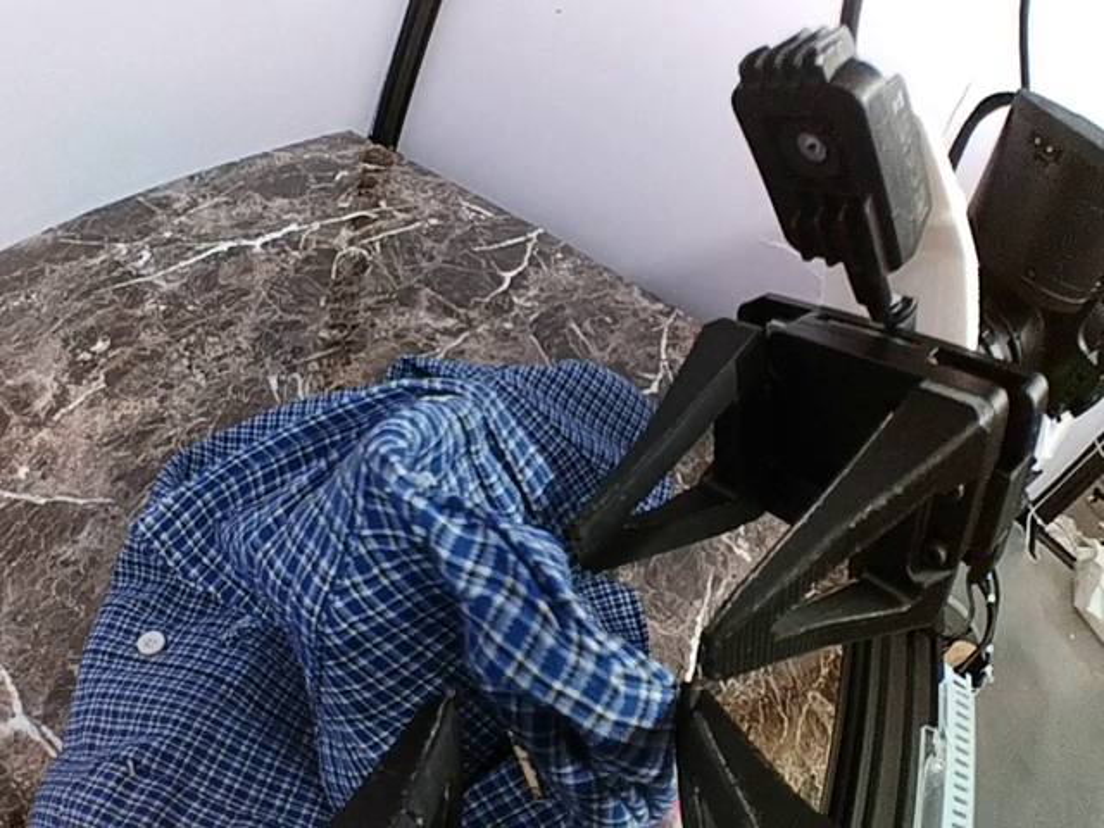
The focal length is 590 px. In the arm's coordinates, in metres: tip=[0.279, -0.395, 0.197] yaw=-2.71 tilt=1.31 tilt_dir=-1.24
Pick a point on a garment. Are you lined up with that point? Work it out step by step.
Garment: pixel (347, 559)
Spot straight below the gripper: (557, 724)
Offset right in the picture ≈ -0.043 m
Offset up in the picture ≈ 0.051 m
Picture right, in the arm's axes = (cos(yaw), sin(yaw)) = (cos(-2.71), sin(-2.71)) = (-0.908, -0.418)
Picture up, in the arm's axes = (-sin(yaw), cos(yaw)) = (0.418, -0.908)
Move = offset right · picture right + offset up · picture up = -0.043 · (-0.908, -0.418) + 0.051 · (0.418, -0.908) = (0.060, -0.028) m
Target = tip + move = (0.279, -0.395) + (0.060, -0.028) = (0.339, -0.423) m
Distance to move = √(0.060² + (-0.028)²) = 0.066 m
Lined up (within 0.02 m)? 0.066 ≥ 0.02, so no
